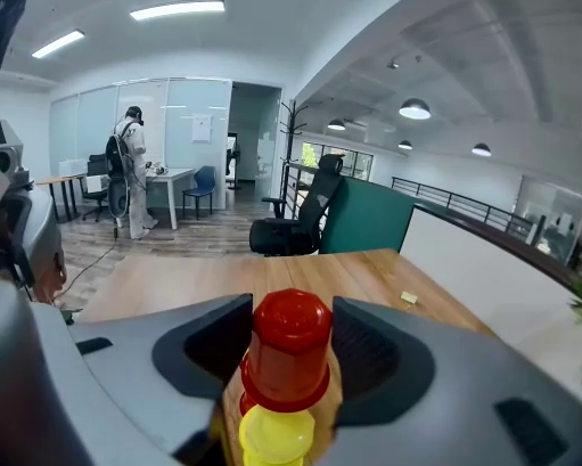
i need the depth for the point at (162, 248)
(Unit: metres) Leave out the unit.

1.7

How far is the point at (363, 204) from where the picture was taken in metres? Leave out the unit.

0.9

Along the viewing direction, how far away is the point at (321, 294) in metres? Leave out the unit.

0.4

